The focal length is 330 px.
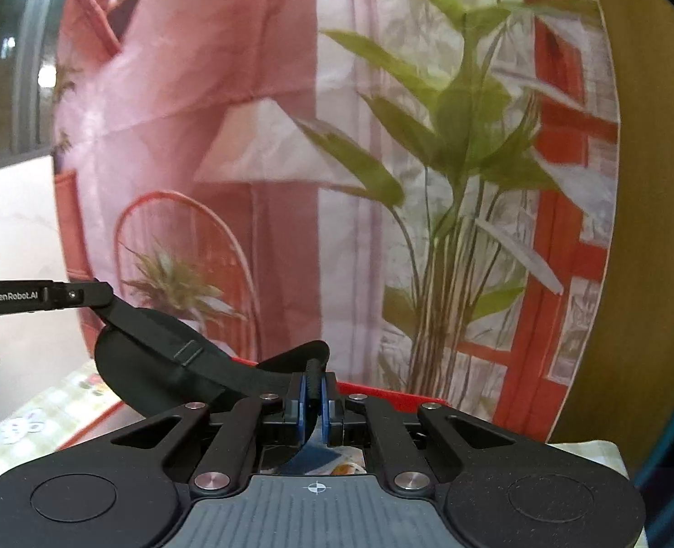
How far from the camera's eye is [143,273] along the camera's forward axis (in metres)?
0.658

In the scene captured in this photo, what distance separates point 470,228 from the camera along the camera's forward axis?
397 mm

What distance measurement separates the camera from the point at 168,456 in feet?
0.187

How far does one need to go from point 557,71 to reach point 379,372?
497 mm

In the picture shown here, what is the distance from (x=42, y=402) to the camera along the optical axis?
1.347 ft

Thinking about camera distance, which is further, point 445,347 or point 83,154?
point 83,154

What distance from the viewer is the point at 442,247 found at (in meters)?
0.417

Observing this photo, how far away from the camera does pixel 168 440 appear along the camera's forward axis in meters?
0.063

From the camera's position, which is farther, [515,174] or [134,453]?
[515,174]

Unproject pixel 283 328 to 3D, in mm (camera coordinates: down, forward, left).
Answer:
(90, 553, 89)

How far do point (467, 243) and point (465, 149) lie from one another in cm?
11.6

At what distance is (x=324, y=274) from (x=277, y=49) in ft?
1.137

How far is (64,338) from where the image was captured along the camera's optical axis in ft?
2.996

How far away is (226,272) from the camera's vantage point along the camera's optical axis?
1.850ft

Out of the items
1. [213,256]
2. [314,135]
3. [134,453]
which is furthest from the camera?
[213,256]

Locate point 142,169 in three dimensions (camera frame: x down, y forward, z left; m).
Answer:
(-0.216, 0.575, 0.381)

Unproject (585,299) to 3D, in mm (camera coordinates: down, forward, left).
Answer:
(26, 355, -326)

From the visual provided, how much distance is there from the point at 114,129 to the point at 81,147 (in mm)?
175

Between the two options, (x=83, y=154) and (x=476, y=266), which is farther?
(x=83, y=154)

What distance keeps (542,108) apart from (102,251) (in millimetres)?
928

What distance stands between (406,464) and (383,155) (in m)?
0.402

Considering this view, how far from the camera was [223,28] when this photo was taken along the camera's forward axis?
428 millimetres

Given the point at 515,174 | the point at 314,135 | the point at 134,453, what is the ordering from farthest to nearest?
the point at 314,135 > the point at 515,174 > the point at 134,453
